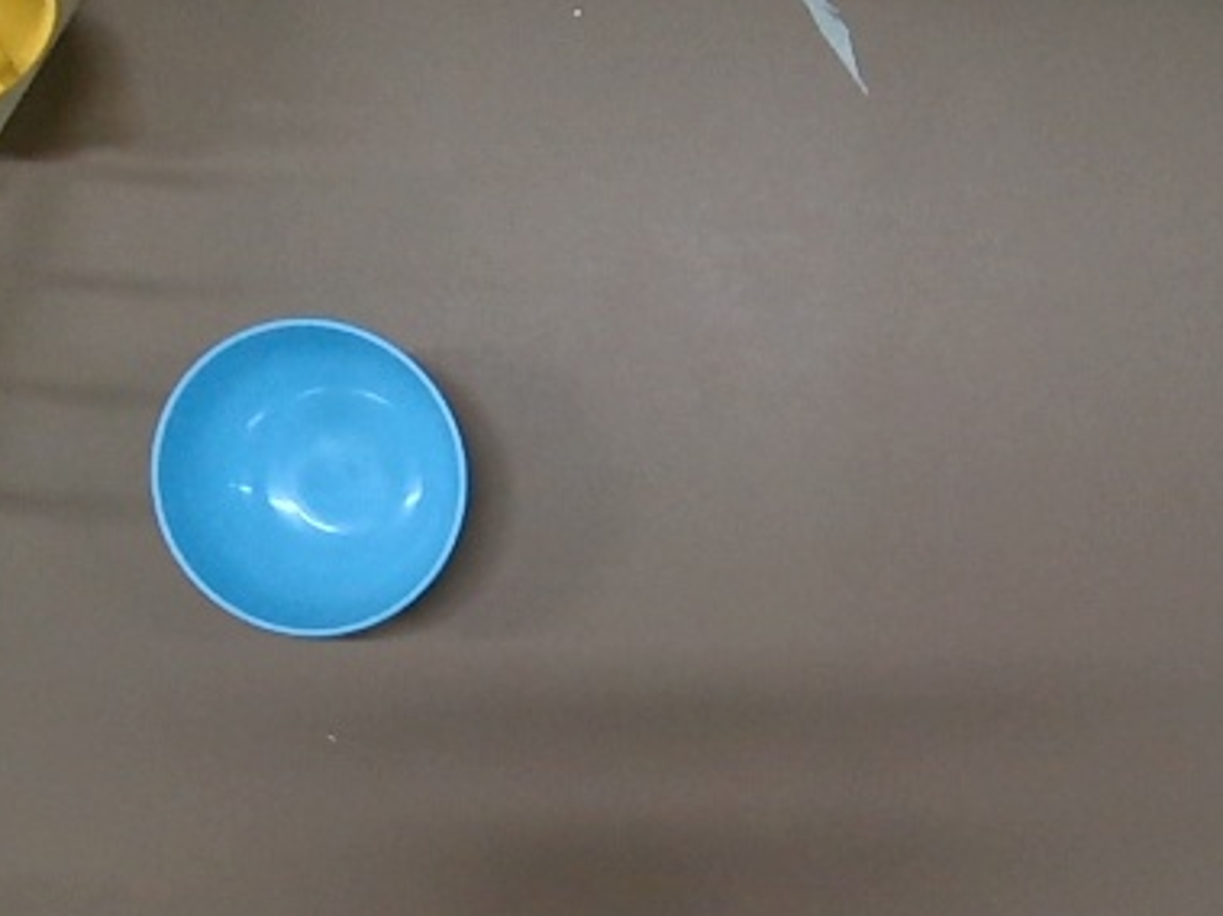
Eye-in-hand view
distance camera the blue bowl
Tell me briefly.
Roughly 0.565 m from the viewpoint.
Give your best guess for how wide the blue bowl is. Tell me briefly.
Just about 0.132 m.
